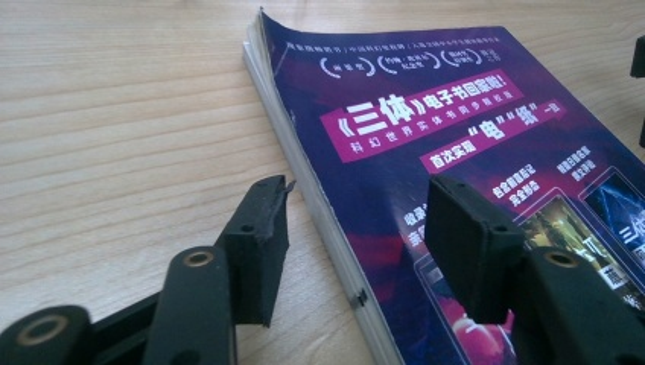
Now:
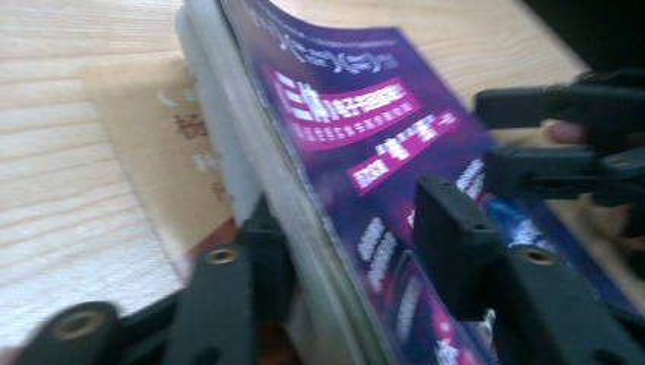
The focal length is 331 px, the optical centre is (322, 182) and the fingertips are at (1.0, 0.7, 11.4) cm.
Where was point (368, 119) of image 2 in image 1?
[464, 105]
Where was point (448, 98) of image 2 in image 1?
[554, 89]
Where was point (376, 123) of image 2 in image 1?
[472, 109]
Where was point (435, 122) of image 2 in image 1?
[539, 109]
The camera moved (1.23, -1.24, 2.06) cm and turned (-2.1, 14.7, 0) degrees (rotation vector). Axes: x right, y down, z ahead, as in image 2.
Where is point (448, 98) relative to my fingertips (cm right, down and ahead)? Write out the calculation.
Same point in image 1: (554, 89)
Lens distortion: small
Corrected for the turn = (554, 89) rotated by (2.1, -14.7, 0) degrees = (446, 89)
Disparity in y = 89 - 98 = -9 px, too small to triangulate
Estimated depth ≈ 20.5 cm
Right of the camera = (x - centre x) × depth / focal length = (448 - 322) × 20.5 / 331 = 7.8 cm
Down from the camera = (y - centre y) × depth / focal length = (98 - 182) × 20.5 / 331 = -5.2 cm
From the fingertips = (right, down, depth) - fingertips = (7.8, -5.2, 20.5) - (1.0, 0.7, 11.4) = (6.8, -5.9, 9.1) cm
Would closing now pinch that exact spot? no
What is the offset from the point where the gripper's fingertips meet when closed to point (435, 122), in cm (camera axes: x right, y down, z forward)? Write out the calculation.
Same point in image 1: (539, 109)
Lens distortion: small, but there's too little parallax to triangulate reliably
Estimated depth ≈ 18.2 cm
Right of the camera = (x - centre x) × depth / focal length = (435 - 322) × 18.2 / 331 = 6.2 cm
Down from the camera = (y - centre y) × depth / focal length = (122 - 182) × 18.2 / 331 = -3.3 cm
From the fingertips = (right, down, depth) - fingertips = (6.2, -3.3, 18.2) - (1.0, 0.7, 11.4) = (5.2, -4.0, 6.8) cm
Would closing now pinch that exact spot? no
